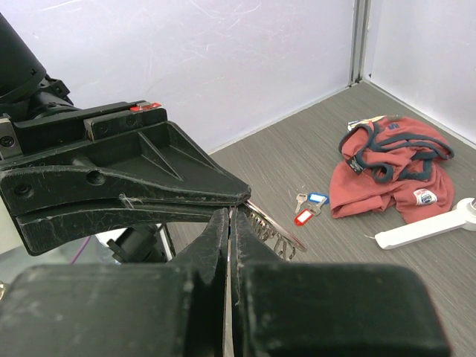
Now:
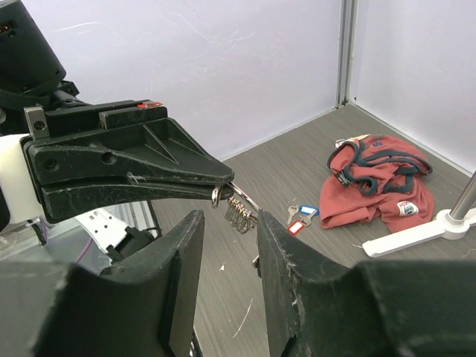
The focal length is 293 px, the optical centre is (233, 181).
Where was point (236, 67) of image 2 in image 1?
[241, 44]
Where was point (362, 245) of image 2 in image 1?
[375, 236]
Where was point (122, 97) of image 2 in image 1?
[120, 81]
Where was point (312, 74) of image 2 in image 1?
[324, 50]
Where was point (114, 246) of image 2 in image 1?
[114, 240]
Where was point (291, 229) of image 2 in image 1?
[300, 218]
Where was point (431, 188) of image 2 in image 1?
[452, 174]
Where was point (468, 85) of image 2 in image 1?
out of view
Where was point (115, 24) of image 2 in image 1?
[107, 0]
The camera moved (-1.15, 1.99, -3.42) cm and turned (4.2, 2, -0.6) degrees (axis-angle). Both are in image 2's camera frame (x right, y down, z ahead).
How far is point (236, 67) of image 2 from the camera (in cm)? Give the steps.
In image 1: (241, 44)
Lens distortion: small
Corrected for the turn = (241, 44) rotated by (-4.2, -2, 0.6) degrees = (232, 69)
Disparity in x = 232 - 236 = -4 px, too small to triangulate
Depth ≈ 78.4 cm
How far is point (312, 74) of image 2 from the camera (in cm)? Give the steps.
In image 1: (324, 50)
Lens distortion: small
Corrected for the turn = (324, 50) rotated by (-4.2, -2, 0.6) degrees = (312, 77)
Disparity in y = 77 - 74 = 3 px, too small to triangulate
Depth ≈ 89.5 cm
